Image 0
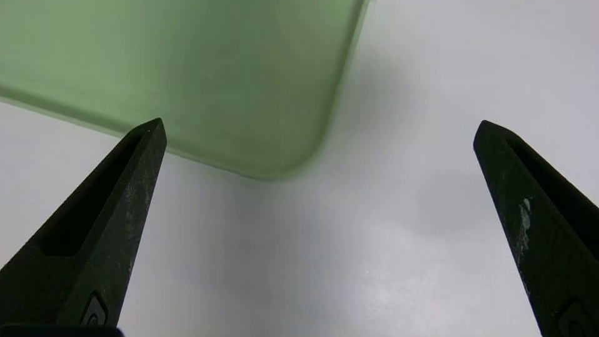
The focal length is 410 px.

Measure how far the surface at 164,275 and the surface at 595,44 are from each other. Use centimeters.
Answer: 27.3 cm
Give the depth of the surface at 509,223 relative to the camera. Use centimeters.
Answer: 10.2 cm
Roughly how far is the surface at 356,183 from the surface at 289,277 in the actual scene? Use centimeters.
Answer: 6.7 cm
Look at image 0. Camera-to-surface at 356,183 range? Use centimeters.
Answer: 23.1 cm
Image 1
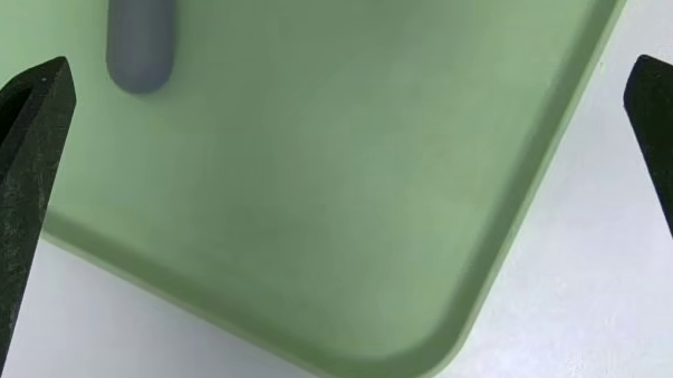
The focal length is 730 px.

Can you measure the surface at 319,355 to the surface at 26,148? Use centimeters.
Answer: 19.2 cm
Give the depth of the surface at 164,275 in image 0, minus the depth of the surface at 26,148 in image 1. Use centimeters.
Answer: 14.9 cm
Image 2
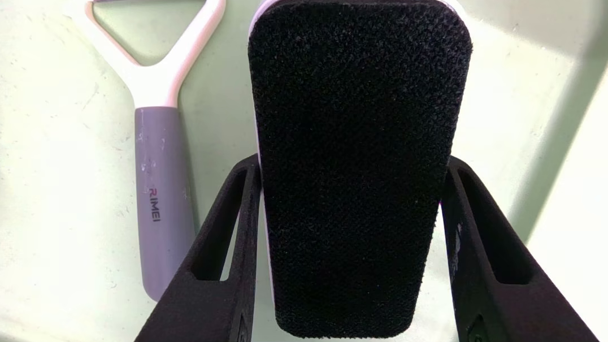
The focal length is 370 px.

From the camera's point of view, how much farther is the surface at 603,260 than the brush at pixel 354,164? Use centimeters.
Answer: 6.4 cm
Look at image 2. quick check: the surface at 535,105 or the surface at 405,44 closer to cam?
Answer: The surface at 405,44
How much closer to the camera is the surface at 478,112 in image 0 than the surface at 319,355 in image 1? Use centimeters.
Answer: 4.8 cm
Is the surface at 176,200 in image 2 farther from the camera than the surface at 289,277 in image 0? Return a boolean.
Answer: False
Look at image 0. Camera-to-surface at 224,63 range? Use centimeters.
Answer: 22.8 cm
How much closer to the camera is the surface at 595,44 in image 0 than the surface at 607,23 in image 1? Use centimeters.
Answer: 3.7 cm
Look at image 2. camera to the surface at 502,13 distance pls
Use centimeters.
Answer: 16.1 cm
